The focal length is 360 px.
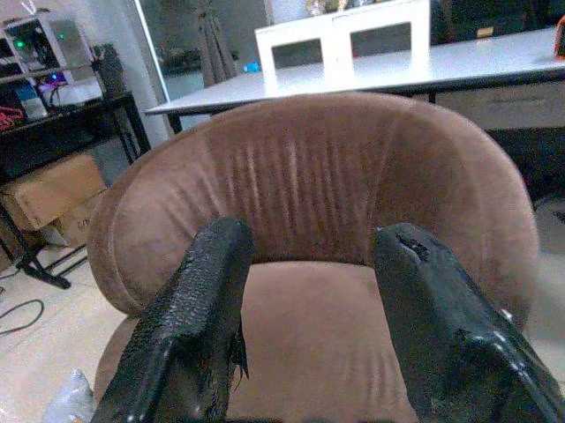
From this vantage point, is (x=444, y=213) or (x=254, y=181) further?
(x=254, y=181)

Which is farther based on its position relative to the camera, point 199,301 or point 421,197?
point 421,197

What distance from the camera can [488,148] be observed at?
609mm

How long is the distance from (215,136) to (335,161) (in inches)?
11.83

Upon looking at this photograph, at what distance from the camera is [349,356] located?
0.581 meters

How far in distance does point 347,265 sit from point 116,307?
528mm

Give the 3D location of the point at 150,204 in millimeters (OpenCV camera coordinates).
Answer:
(-300, -11, 794)

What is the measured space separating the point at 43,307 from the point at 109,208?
113.0 centimetres

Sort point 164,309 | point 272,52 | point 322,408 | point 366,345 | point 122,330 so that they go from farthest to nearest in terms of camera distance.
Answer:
1. point 272,52
2. point 122,330
3. point 366,345
4. point 322,408
5. point 164,309

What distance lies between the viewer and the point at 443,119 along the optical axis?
0.684 meters

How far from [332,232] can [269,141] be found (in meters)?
0.258

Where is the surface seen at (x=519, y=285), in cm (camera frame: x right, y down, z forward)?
(33.6, 10.9, 51.2)

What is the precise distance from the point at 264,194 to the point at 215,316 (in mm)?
787

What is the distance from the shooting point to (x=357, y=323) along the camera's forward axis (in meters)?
0.647

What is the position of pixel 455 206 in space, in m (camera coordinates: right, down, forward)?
(0.274, -0.005, 0.578)

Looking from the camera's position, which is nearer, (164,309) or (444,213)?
(164,309)

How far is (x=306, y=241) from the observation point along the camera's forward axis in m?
0.849

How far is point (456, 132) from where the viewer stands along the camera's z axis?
646 mm

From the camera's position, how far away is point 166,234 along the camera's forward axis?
0.806 metres

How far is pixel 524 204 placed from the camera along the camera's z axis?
1.754ft

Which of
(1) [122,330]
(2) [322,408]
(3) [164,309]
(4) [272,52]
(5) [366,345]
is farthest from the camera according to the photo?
(4) [272,52]

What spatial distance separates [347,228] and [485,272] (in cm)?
31.9

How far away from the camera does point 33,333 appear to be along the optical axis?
1428 millimetres
